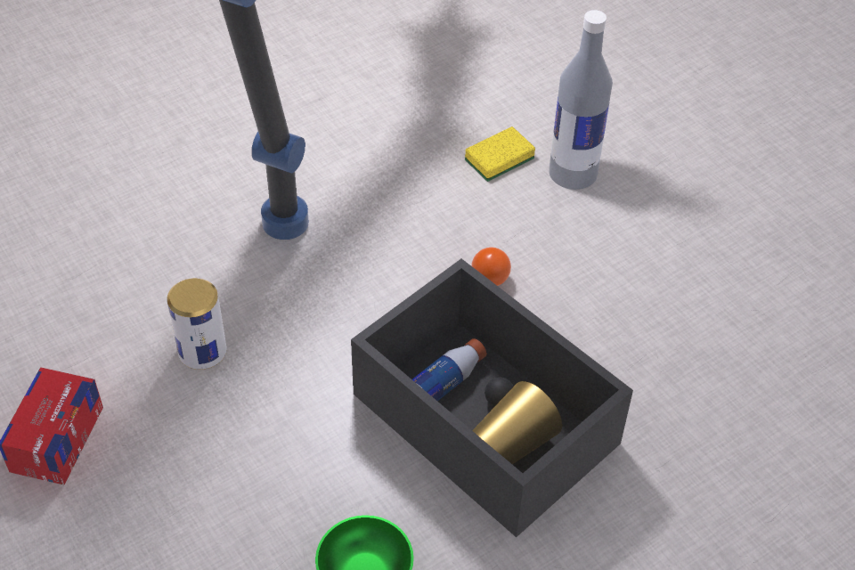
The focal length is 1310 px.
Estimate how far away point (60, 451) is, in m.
1.62
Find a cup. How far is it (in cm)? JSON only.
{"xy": [520, 422], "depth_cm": 164.0}
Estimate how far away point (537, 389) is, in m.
1.66
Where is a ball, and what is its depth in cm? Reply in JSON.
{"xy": [492, 264], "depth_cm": 184.4}
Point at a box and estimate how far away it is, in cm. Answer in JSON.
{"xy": [51, 426], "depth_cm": 164.1}
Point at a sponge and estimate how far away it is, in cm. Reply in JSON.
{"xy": [500, 153], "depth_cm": 202.9}
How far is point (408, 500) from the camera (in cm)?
165.6
